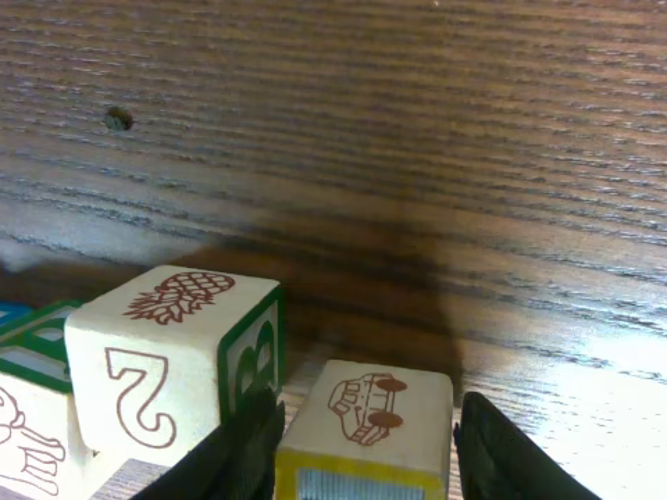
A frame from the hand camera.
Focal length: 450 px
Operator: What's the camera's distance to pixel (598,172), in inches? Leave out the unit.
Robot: 3.2
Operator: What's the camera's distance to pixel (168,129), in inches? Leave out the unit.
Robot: 4.0
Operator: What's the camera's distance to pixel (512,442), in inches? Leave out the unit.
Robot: 2.7
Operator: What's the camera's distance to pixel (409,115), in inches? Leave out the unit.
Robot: 3.4
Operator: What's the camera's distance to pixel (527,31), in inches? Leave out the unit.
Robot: 3.0
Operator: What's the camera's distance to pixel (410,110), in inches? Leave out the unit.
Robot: 3.4
